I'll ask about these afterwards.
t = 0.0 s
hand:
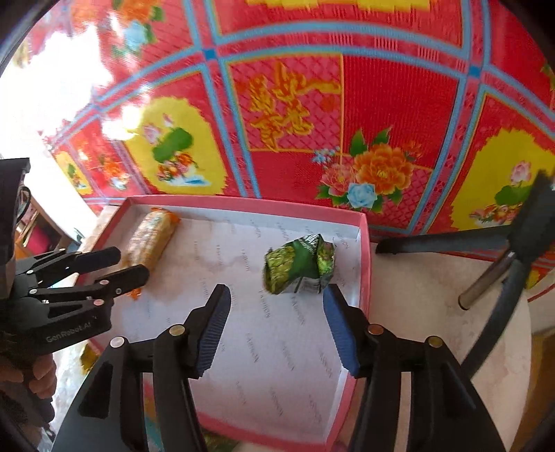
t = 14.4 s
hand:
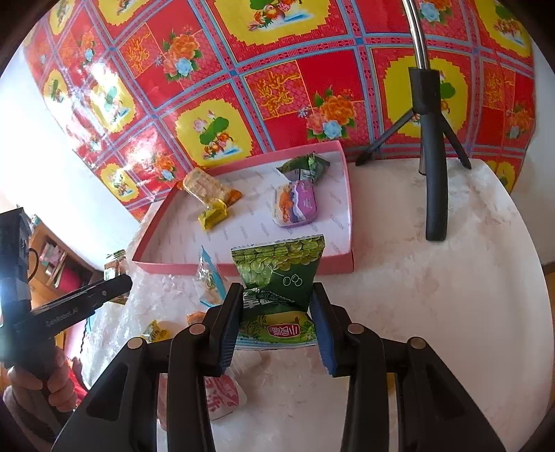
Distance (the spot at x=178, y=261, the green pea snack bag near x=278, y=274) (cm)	20.4
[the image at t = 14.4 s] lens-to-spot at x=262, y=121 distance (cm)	25.0
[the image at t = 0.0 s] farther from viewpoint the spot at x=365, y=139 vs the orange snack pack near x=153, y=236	orange snack pack near x=153, y=236
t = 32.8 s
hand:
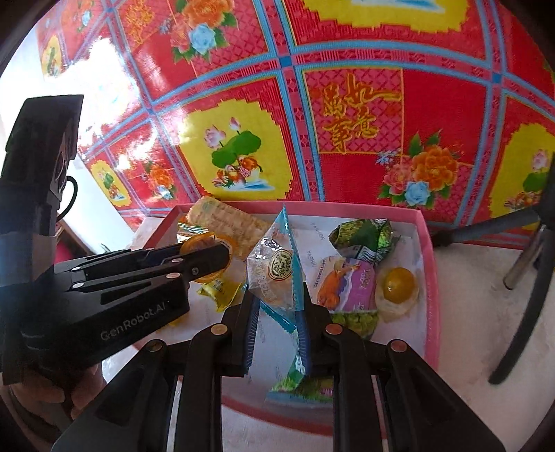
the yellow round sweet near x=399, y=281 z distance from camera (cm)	13.6
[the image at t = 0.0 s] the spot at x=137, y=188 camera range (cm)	22.6
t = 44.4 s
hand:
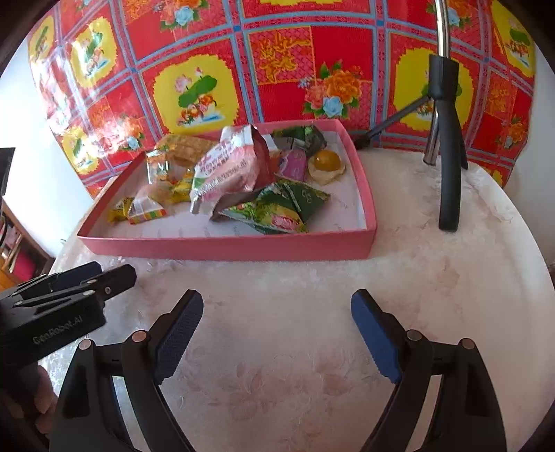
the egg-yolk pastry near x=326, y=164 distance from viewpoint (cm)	19.2
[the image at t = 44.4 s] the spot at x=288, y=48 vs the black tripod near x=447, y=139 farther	spot at x=288, y=48
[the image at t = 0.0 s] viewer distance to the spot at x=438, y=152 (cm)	9.8
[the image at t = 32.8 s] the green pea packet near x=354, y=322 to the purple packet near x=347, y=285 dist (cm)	3.2
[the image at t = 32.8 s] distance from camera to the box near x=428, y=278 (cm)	12.3
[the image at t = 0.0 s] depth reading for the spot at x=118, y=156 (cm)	18.4
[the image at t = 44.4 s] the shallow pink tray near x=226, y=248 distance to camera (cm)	13.7
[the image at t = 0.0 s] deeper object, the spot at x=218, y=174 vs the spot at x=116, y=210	spot at x=116, y=210
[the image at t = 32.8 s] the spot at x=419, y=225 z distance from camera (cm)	15.4
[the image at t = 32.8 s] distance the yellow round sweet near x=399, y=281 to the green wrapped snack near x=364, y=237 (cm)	4.3
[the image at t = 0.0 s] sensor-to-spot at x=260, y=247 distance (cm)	18.7
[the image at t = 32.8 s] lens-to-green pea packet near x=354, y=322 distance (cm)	11.8
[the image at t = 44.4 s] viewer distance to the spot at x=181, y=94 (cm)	20.7
